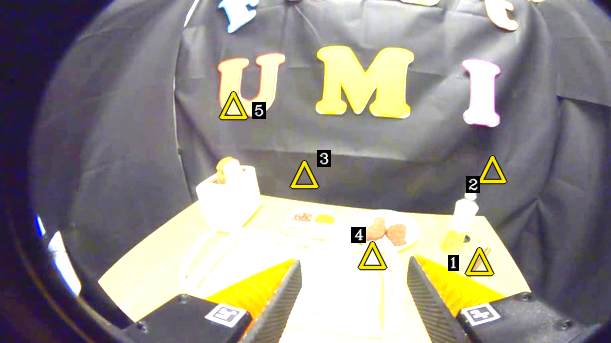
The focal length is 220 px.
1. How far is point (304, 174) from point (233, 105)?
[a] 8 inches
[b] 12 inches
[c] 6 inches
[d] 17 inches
[d]
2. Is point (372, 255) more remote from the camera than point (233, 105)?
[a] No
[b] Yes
[a]
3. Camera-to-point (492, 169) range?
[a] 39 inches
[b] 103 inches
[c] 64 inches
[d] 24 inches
[d]
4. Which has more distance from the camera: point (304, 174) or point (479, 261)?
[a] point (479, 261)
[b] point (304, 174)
[b]
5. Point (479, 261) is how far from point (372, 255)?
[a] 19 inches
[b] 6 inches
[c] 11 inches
[c]
